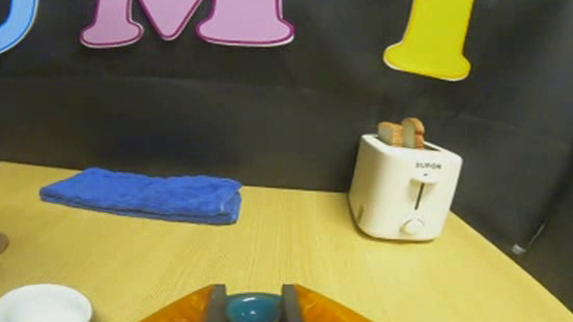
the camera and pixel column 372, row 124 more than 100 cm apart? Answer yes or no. No.
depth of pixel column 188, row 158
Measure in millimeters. 613 mm.
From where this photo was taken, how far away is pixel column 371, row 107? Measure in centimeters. 57.6 cm.
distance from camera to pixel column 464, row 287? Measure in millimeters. 327 mm.
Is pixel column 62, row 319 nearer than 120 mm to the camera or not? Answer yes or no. No.
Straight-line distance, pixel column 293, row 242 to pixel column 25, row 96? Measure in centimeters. 67.5 cm.
